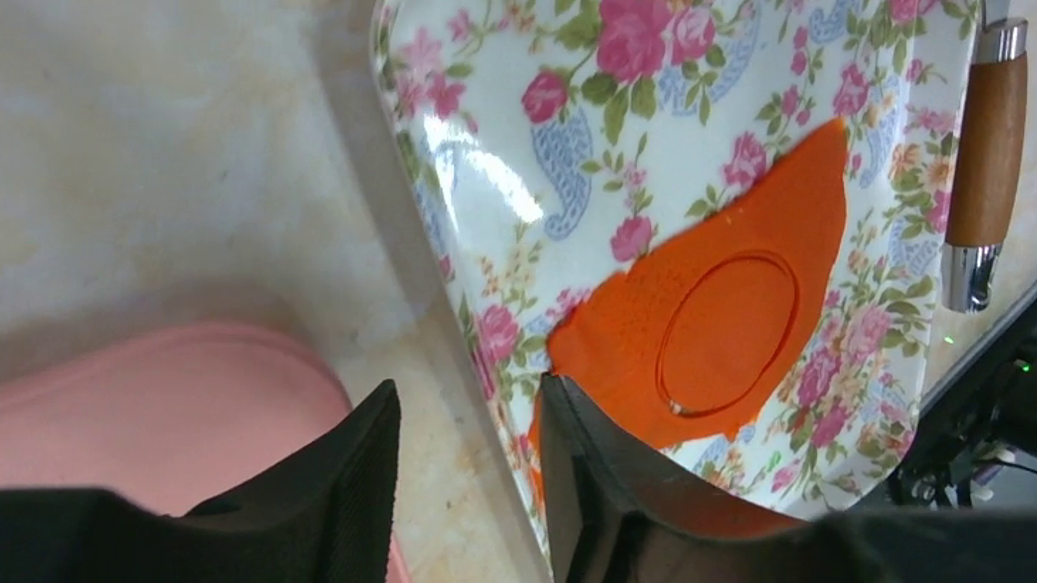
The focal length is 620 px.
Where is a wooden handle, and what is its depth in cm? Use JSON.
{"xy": [996, 92], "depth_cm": 23.2}
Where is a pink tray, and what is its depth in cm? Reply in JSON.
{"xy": [161, 419], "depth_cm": 14.1}
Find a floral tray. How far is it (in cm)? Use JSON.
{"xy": [599, 95], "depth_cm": 16.5}
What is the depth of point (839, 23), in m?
0.199
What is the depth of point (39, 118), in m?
0.112
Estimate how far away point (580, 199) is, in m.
0.175
